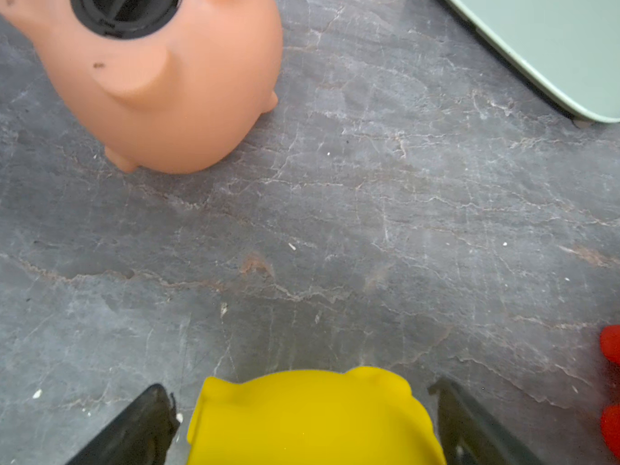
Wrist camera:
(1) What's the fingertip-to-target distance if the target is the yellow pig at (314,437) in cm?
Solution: about 1.5 cm
